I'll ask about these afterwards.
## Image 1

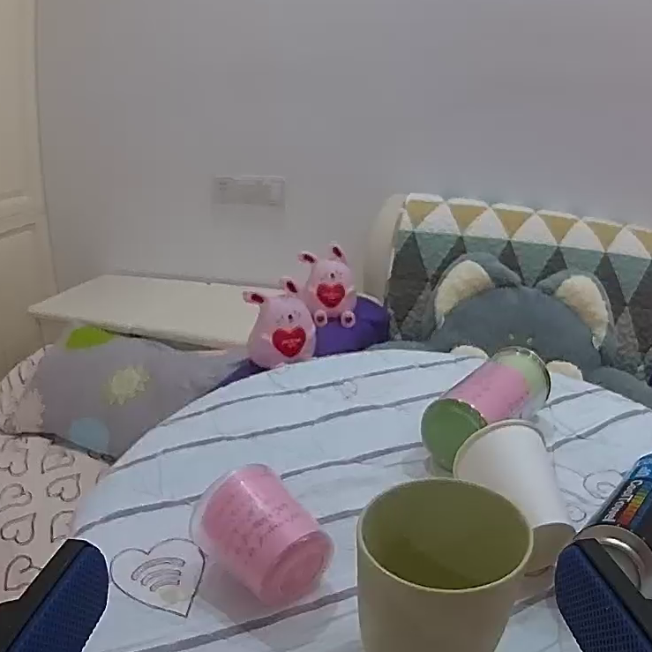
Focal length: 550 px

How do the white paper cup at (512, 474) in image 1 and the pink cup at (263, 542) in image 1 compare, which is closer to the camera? pink cup
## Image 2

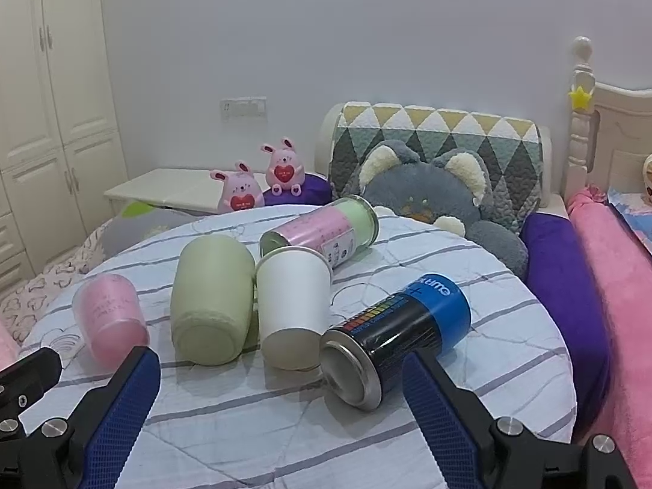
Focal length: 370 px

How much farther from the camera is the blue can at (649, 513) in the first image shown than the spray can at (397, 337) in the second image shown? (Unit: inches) 2.0
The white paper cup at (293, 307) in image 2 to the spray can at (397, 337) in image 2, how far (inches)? 3.3
